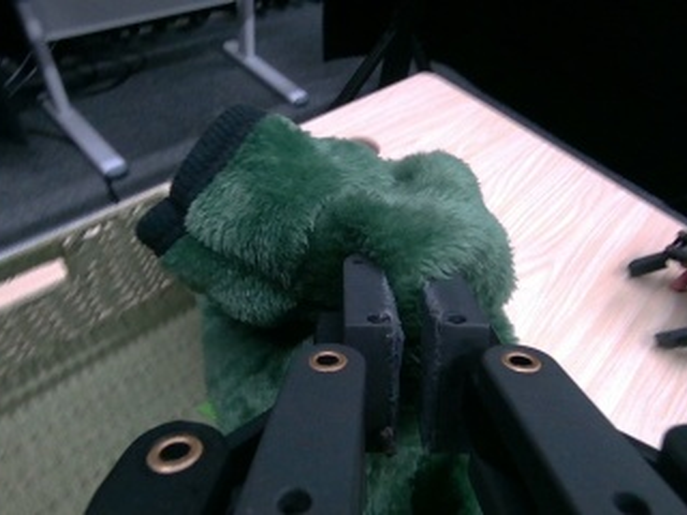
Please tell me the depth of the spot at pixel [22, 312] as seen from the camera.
~356 millimetres

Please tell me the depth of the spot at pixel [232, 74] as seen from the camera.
~1937 millimetres

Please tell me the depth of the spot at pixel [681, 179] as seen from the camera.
~1352 millimetres

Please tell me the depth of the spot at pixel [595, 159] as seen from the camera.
~1557 millimetres

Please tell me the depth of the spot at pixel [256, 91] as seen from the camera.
~1878 millimetres

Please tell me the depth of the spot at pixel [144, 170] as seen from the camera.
~1517 millimetres

